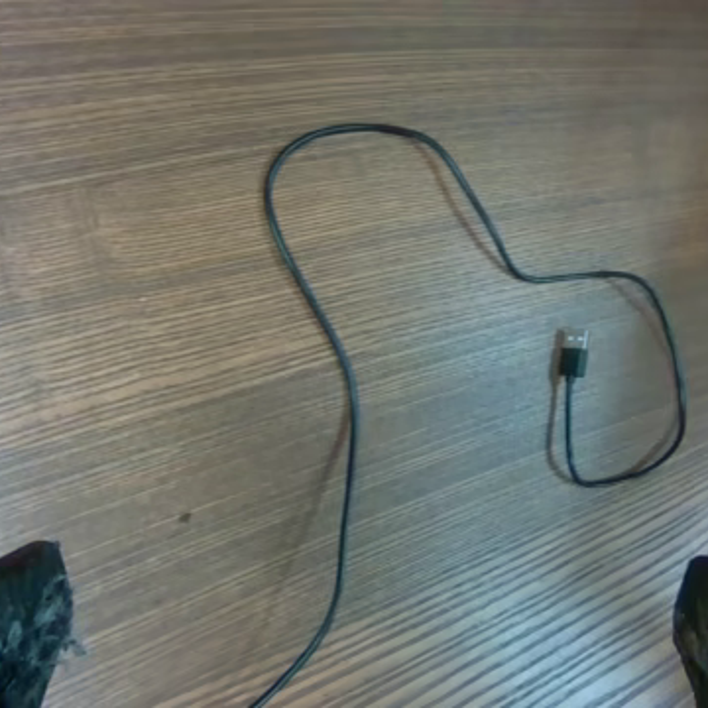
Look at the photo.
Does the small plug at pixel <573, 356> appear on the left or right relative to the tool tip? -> right
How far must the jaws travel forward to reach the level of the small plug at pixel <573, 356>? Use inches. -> 10.4
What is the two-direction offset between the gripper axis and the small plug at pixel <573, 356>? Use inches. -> right by 4.4, down by 3.6
